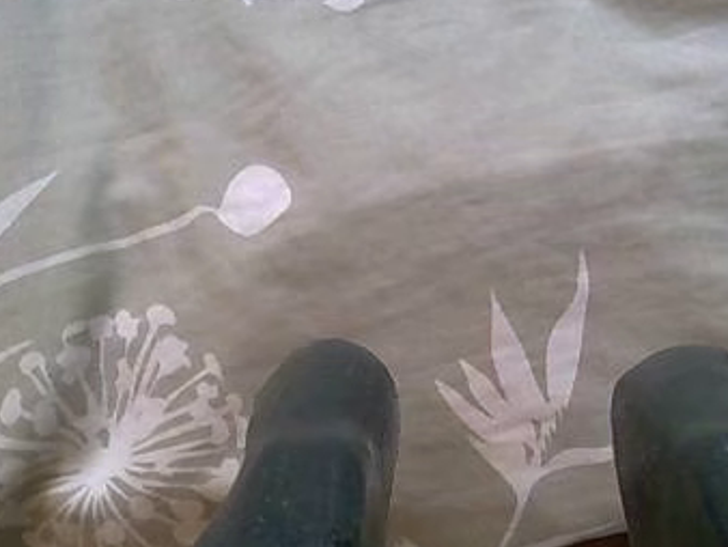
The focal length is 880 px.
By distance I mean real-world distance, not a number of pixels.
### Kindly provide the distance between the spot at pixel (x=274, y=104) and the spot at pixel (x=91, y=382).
9.9 centimeters

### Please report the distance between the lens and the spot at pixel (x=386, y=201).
25.6 centimeters

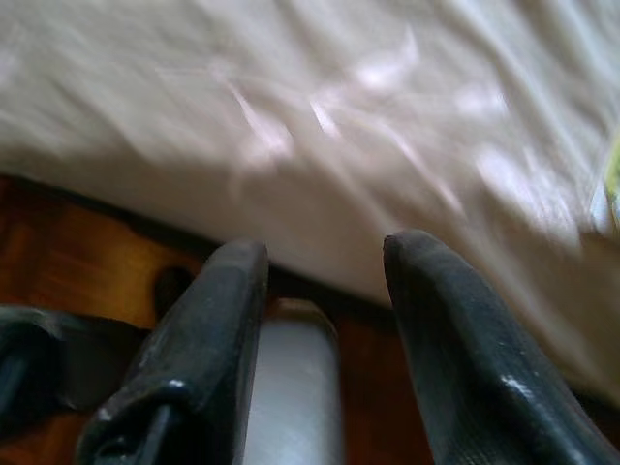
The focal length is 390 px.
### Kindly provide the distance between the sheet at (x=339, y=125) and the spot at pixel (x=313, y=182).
3.7 centimeters

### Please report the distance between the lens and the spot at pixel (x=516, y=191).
21.8 centimeters

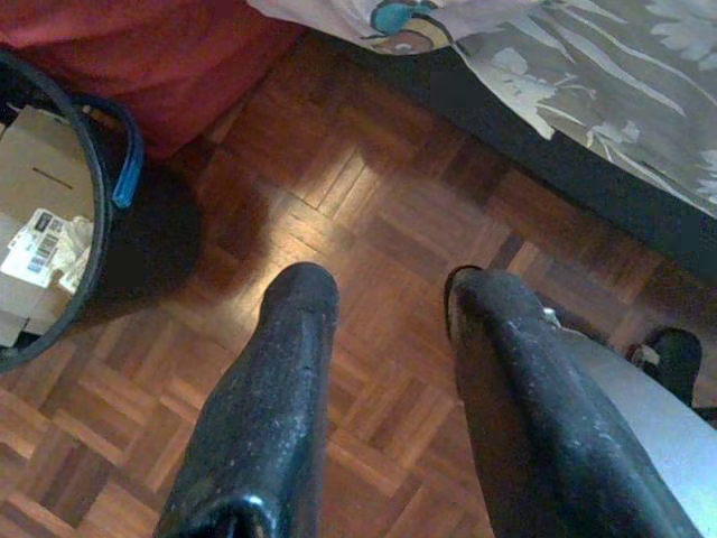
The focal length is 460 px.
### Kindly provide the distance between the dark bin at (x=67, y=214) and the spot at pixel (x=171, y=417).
36.0 centimeters

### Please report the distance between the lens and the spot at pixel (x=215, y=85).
58.1 centimeters

